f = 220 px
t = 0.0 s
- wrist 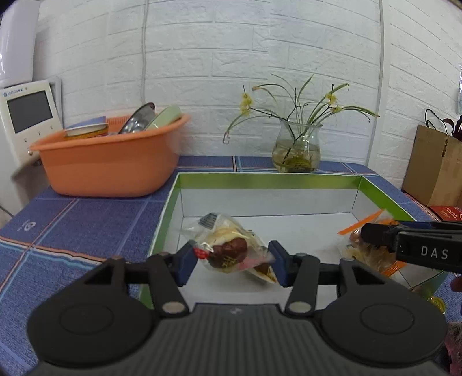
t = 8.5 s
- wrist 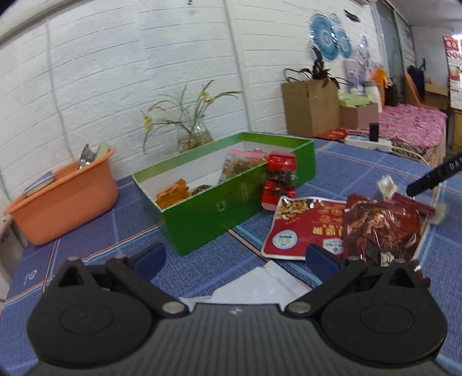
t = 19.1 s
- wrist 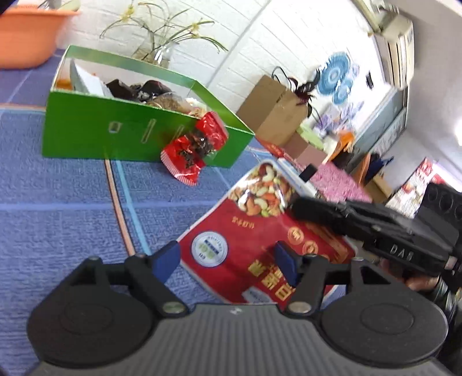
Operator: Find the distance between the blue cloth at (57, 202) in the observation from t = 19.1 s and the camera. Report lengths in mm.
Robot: approx. 126 millimetres
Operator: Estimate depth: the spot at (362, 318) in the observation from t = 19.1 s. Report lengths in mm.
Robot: approx. 45 millimetres
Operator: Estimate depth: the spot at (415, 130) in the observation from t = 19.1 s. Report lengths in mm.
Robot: approx. 2565 millimetres
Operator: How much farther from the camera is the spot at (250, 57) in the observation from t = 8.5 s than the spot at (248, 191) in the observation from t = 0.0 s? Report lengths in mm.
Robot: 466 millimetres
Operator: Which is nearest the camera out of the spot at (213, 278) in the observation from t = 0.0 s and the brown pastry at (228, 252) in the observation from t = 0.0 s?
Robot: the brown pastry at (228, 252) in the observation from t = 0.0 s
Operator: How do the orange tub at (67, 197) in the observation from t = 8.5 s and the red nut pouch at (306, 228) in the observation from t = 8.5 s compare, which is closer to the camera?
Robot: the red nut pouch
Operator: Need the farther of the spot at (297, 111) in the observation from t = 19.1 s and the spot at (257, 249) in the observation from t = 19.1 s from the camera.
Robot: the spot at (297, 111) in the observation from t = 19.1 s
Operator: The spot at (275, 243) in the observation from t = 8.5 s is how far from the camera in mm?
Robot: approx. 234 millimetres
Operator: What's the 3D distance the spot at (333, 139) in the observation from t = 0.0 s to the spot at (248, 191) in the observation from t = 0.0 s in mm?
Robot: approx. 404 millimetres
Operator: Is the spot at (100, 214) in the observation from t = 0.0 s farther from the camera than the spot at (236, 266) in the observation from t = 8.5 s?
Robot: yes
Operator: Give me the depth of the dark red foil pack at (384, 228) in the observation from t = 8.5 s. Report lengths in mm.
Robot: approx. 200 millimetres
